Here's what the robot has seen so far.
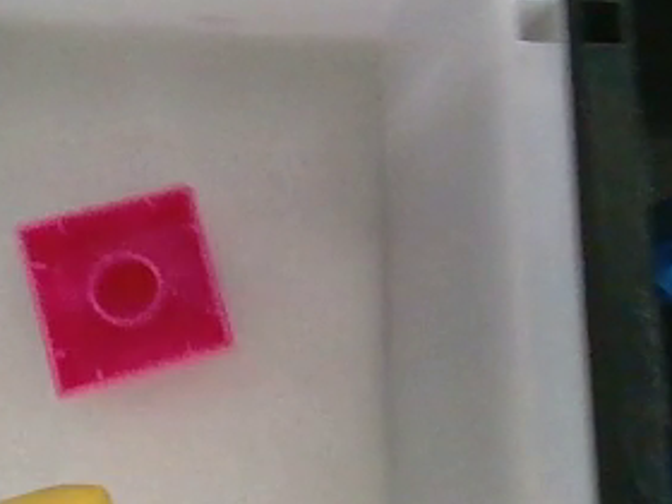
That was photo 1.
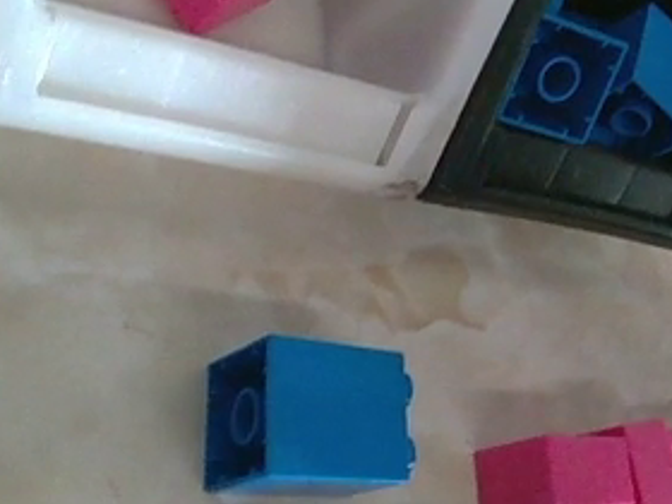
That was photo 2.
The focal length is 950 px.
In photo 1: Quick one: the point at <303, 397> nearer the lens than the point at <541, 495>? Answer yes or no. No
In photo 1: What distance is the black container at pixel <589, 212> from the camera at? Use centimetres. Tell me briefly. The camera is 13.4 centimetres from the black container at pixel <589, 212>.
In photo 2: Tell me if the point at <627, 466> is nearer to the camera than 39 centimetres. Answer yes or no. Yes
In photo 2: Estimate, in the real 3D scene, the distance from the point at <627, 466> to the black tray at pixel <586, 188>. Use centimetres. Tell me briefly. About 8.4 centimetres, straight-line.
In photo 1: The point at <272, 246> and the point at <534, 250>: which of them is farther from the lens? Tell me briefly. My answer is the point at <272, 246>.
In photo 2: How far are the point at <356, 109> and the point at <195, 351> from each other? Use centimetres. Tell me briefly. 7.3 centimetres
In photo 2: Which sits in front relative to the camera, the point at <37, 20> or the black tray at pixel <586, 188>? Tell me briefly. The point at <37, 20> is nearer the lens.
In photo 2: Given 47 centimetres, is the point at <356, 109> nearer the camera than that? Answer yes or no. Yes
